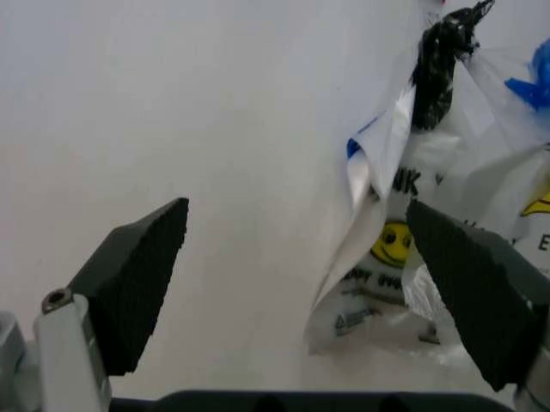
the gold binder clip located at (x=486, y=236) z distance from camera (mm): Not in view
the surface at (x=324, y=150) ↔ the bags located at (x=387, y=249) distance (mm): 174
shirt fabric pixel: Not in this picture
